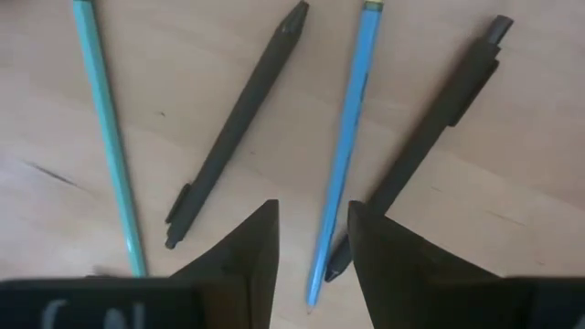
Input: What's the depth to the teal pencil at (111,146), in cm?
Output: 15.1
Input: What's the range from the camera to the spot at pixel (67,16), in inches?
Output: 5.1
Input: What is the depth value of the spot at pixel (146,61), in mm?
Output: 134
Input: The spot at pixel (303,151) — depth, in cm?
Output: 14.2
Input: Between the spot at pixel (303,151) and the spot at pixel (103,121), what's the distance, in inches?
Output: 3.9
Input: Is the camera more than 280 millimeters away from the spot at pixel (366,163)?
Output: No
